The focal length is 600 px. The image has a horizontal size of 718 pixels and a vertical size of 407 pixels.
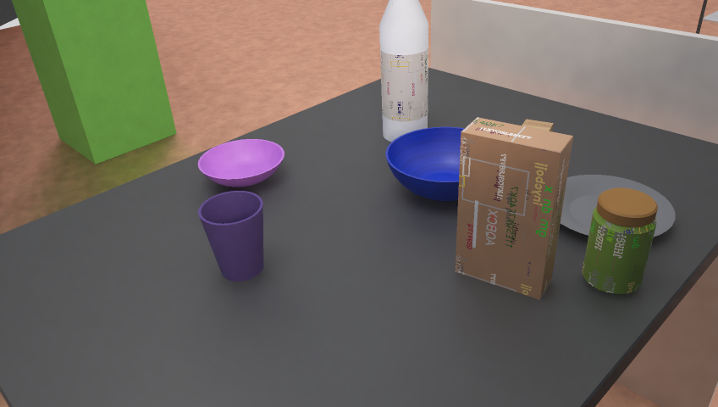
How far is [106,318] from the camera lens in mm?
666

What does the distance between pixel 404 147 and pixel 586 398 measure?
1.512 ft

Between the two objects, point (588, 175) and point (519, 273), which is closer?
point (519, 273)

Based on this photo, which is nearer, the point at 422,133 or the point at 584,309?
the point at 584,309

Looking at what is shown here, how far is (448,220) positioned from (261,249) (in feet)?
0.83

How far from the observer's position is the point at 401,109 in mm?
963

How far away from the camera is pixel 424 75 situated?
94.7cm

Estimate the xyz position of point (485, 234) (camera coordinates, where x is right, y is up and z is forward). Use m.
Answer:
(0.138, -0.034, 0.652)

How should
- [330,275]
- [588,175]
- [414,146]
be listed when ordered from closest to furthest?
[330,275]
[588,175]
[414,146]

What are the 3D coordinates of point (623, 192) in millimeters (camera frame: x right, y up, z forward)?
(281, 12, 637)

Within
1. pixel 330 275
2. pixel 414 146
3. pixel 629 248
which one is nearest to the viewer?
pixel 629 248

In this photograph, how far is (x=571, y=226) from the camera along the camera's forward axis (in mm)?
743

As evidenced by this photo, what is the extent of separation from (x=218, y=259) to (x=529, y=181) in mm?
359

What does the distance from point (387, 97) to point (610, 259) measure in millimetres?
461

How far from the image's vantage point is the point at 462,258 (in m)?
0.69

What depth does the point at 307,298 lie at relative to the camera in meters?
0.68

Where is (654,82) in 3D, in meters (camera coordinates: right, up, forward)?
(0.508, 0.208, 1.033)

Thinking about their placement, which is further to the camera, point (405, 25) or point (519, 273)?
point (405, 25)

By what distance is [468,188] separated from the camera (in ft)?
2.09

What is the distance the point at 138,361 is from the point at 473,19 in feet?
3.13

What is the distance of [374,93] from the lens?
1.19 metres

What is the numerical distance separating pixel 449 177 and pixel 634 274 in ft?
1.04

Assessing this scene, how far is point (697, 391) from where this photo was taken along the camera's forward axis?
122.2 centimetres
